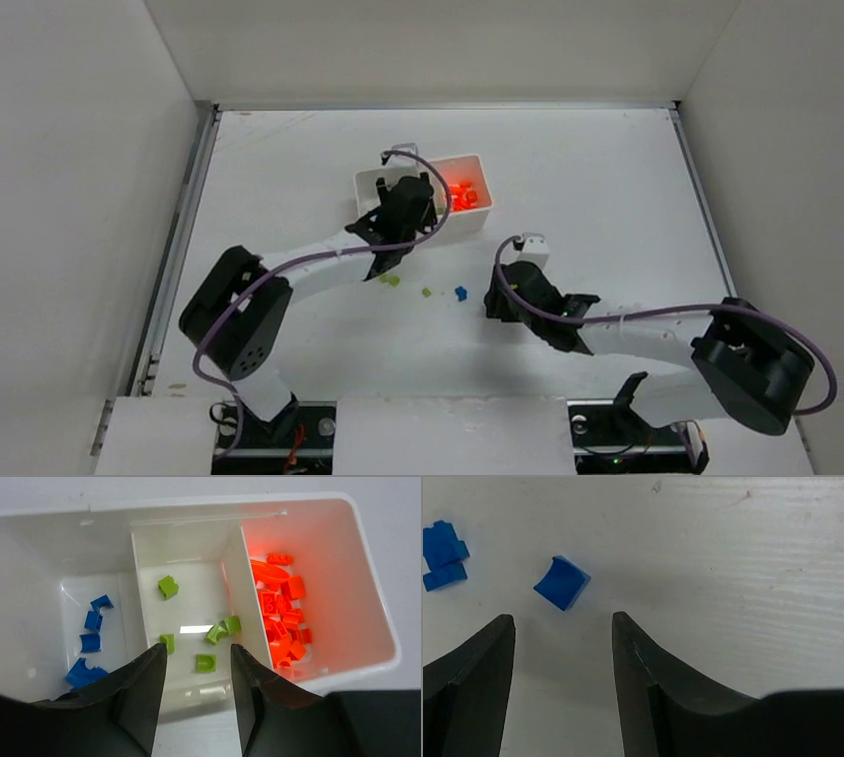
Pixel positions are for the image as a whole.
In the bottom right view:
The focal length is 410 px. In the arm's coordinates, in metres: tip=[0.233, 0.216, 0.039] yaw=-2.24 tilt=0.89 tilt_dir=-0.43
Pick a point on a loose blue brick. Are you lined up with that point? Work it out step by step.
Loose blue brick: pixel (562, 583)
Where the gripper would land, going straight down: (578, 614)
Error right in the picture ≈ -0.006 m
Error up in the picture ≈ 0.013 m
Picture right, in the arm's axes = (cos(yaw), sin(yaw)) = (cos(-2.24), sin(-2.24)) = (-0.620, -0.784)
Picture up, in the arm's axes = (-sin(yaw), cos(yaw)) = (0.784, -0.620)
Move = error right × picture right + error up × picture up = -0.006 × (-0.620, -0.784) + 0.013 × (0.784, -0.620) = (0.014, -0.003) m
New position = tip + move = (0.233, 0.216) + (0.014, -0.003) = (0.247, 0.213) m
Length of the move = √(0.014² + (-0.003)²) = 0.014 m
Lined up (within 0.02 m)? 0.014 < 0.02, so yes
